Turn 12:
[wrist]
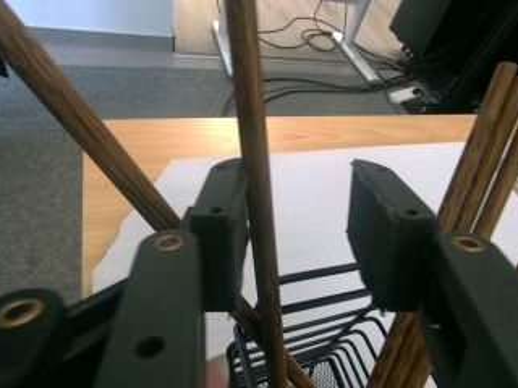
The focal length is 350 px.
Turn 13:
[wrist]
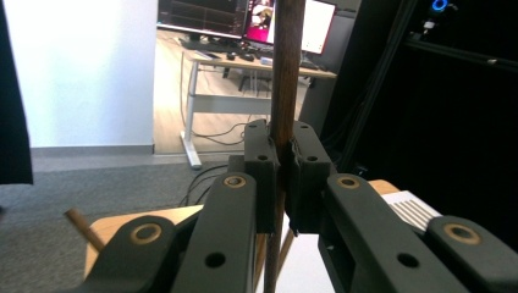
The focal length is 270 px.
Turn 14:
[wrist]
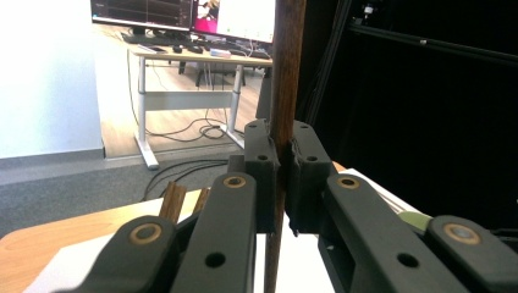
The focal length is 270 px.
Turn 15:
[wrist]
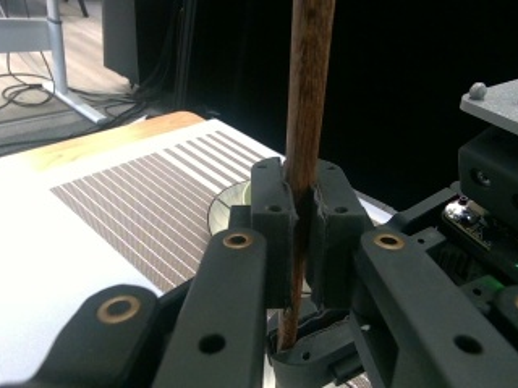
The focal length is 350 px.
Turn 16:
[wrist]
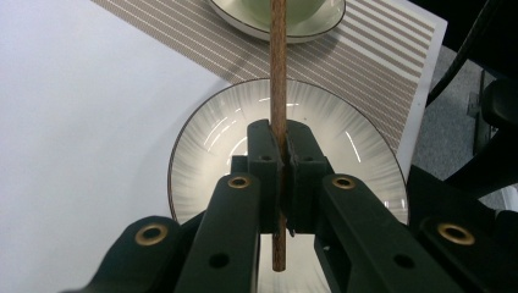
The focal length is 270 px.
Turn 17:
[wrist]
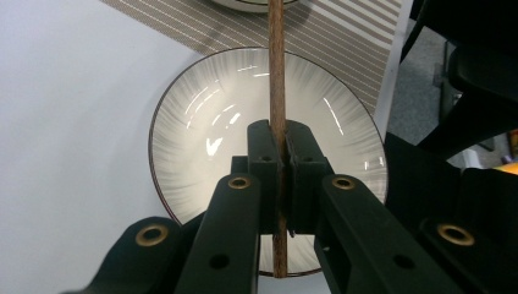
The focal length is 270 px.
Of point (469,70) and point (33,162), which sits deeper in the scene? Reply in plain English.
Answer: I think point (469,70).
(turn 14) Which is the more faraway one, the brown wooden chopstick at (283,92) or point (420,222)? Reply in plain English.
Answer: Point (420,222), I'd say.
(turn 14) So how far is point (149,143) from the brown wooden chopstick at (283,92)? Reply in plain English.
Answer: Around 207.3 cm, point to point.
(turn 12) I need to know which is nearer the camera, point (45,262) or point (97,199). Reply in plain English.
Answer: Going with point (97,199).
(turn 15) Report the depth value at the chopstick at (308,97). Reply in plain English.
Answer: Depth: 8.5 cm.
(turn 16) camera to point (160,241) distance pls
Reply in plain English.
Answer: About 5.9 cm.
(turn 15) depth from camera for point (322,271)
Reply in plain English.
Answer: It's 8.7 cm away.
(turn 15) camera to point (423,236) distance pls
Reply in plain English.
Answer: Somewhere near 15.3 cm.
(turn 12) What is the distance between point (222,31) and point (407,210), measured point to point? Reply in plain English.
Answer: It comes to 188.1 cm.
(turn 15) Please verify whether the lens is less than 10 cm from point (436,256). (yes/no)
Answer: no
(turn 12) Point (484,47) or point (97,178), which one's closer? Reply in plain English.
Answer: Closer: point (97,178)
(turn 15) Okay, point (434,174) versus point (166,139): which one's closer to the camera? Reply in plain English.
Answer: That would be point (166,139).
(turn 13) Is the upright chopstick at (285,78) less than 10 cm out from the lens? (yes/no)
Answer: yes
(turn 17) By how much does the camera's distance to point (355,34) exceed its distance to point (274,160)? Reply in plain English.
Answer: The gap is 25.1 cm.
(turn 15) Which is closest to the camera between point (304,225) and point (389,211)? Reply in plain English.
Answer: That would be point (304,225).
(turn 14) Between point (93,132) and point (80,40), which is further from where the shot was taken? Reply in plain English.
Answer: My answer is point (93,132).
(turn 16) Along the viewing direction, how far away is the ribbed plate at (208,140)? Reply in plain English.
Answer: The ribbed plate at (208,140) sits about 21.5 cm away.
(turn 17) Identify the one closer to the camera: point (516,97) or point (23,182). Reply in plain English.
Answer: Should be point (23,182).
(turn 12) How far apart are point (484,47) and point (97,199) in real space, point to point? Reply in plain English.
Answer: I get 167.0 cm.
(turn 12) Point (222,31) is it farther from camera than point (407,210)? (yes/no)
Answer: yes
